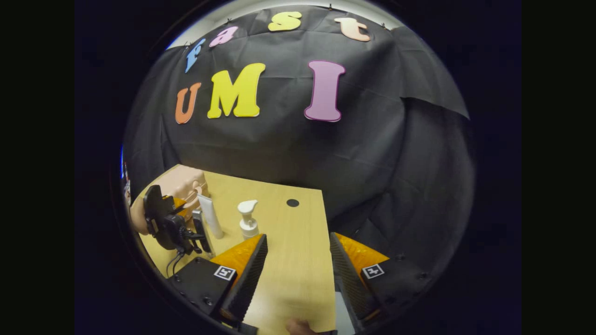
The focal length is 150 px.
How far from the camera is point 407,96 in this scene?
52.6 cm

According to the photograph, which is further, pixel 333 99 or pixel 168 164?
pixel 168 164

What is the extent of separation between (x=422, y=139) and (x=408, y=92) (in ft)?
0.991

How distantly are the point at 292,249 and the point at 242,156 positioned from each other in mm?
590

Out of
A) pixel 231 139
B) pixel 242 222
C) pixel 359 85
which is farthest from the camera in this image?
pixel 231 139

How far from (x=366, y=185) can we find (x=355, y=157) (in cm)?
20.4

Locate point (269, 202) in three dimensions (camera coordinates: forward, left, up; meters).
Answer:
(0.683, 0.120, -0.105)

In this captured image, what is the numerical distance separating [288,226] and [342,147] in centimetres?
48.9

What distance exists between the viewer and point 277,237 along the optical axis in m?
0.495

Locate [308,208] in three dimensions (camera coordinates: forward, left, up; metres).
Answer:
(0.676, -0.053, -0.134)

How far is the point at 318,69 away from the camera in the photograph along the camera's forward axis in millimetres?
520

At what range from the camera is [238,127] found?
2.292 ft

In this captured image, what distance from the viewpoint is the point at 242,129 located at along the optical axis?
0.701 m

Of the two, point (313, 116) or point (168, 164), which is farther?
point (168, 164)

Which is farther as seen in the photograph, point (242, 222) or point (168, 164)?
point (168, 164)

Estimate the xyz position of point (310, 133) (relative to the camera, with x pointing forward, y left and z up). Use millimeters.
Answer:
(691, -69, 258)

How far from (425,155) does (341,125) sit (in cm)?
45.9

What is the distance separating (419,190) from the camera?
57.6 cm

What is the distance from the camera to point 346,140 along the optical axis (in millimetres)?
696

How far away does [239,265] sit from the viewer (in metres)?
0.088

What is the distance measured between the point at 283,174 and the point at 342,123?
42.3 cm

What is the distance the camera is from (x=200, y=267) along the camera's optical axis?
0.068 m

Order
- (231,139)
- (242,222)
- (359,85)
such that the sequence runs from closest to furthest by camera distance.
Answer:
(242,222), (359,85), (231,139)
